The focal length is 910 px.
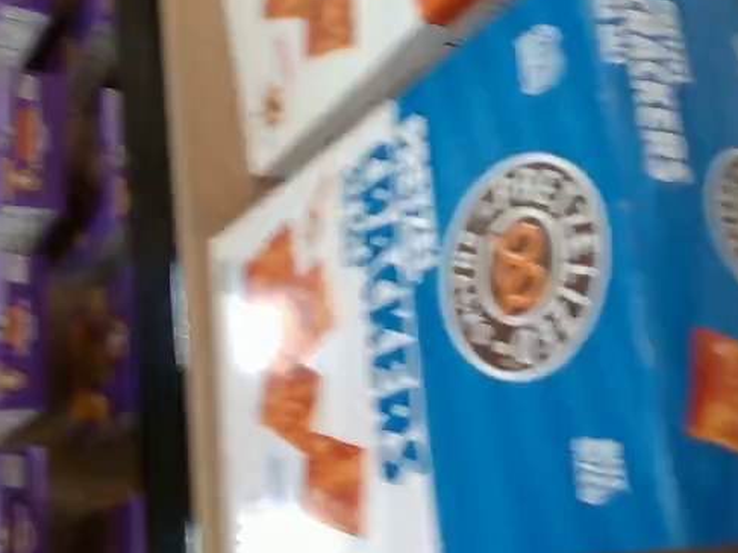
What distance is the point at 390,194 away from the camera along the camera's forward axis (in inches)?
10.84

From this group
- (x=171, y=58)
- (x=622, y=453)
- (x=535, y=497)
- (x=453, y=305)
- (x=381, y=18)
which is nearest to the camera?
(x=622, y=453)

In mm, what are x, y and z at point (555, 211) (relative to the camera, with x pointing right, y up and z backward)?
(45, 16, -217)

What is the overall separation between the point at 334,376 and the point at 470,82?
4.01 inches

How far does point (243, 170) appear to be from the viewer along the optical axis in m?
0.41

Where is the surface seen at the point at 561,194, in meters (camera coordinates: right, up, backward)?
(0.046, 0.020, -0.217)

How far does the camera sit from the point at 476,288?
238 millimetres

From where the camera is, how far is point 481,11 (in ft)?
0.97

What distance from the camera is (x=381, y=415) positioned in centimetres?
26.7

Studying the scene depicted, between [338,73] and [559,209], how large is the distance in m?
0.15

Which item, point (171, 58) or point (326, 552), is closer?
point (326, 552)

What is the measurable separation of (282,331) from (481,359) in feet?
0.35

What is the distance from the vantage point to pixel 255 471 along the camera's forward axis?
0.33m

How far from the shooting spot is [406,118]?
273 millimetres

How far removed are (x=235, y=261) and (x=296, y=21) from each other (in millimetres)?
100

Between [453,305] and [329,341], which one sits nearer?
[453,305]

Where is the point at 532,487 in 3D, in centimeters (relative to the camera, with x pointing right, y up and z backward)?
(3.8, -4.9, -21.2)

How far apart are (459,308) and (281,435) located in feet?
0.34

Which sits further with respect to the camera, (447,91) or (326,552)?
(326,552)

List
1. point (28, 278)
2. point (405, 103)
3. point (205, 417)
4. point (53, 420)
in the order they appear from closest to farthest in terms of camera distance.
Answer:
point (405, 103), point (205, 417), point (28, 278), point (53, 420)

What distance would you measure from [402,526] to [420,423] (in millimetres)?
29

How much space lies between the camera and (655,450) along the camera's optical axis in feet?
0.60

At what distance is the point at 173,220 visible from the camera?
0.41 meters
